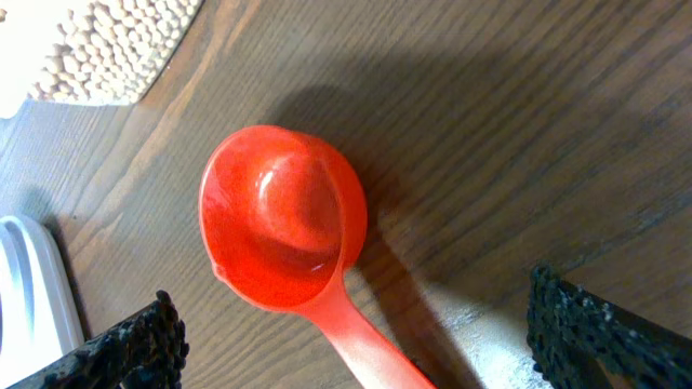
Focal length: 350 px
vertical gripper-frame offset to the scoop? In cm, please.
Should be 0.2 cm up.
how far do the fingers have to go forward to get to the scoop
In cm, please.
5.9 cm ahead.
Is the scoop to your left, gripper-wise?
yes
